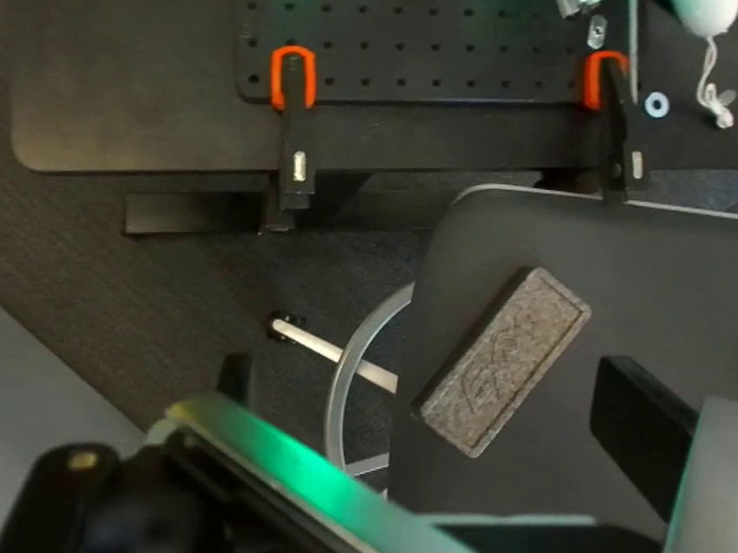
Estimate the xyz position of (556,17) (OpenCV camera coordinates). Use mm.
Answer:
(136, -191, 486)

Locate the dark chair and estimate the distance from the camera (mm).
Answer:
(693, 294), 483 mm

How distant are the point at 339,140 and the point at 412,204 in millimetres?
746

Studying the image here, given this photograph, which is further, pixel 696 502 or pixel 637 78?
pixel 637 78

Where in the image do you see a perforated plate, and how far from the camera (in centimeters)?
(400, 65), 45.6 centimeters

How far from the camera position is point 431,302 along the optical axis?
470 millimetres

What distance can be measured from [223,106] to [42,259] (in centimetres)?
79.4

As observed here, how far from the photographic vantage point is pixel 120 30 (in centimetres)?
41.9

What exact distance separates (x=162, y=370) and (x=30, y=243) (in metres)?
0.32

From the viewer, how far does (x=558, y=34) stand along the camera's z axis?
1.592 feet

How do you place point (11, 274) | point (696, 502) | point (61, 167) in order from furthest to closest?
point (11, 274), point (61, 167), point (696, 502)

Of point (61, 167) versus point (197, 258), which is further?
point (197, 258)

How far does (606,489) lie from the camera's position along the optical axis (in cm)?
46.2

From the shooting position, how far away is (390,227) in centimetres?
117.8

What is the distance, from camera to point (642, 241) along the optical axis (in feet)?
1.57

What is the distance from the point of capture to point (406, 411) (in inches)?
18.68

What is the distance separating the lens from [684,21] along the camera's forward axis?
1.605 ft

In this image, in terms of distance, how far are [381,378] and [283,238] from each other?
12.53 inches

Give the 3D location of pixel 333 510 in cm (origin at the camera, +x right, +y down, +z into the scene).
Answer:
(-0.5, 3.2, 8.5)
